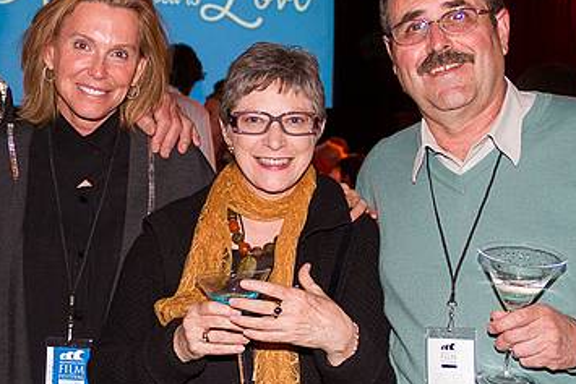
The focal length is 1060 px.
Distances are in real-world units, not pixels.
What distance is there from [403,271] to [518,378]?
13.8 inches

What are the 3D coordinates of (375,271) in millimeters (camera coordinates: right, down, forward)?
(205, 187, 2524)

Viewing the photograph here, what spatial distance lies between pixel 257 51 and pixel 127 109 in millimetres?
533

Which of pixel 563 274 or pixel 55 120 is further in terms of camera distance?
pixel 55 120

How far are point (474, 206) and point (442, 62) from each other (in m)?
0.33

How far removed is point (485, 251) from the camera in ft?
7.45

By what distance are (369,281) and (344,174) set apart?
18.5 ft

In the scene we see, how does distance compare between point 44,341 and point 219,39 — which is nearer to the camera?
point 44,341

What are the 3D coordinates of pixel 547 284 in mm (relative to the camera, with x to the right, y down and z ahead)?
(525, 188, 2207)

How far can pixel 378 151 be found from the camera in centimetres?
285

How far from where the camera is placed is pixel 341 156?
27.0 ft

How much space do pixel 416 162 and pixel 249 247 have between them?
1.51ft

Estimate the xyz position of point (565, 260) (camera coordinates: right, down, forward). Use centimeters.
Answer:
(59, 15, 232)

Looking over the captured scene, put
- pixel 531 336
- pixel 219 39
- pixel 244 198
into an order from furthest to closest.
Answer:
pixel 219 39 → pixel 244 198 → pixel 531 336

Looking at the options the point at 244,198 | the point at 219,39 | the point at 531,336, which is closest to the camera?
the point at 531,336

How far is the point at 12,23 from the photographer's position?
8397 mm

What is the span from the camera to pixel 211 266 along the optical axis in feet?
8.06

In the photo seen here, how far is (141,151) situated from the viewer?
9.35ft

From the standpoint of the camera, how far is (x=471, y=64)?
245 cm

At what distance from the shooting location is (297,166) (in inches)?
97.2

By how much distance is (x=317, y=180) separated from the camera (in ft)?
8.58

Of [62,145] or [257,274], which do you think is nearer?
[257,274]

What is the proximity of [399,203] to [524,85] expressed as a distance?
9.69 ft
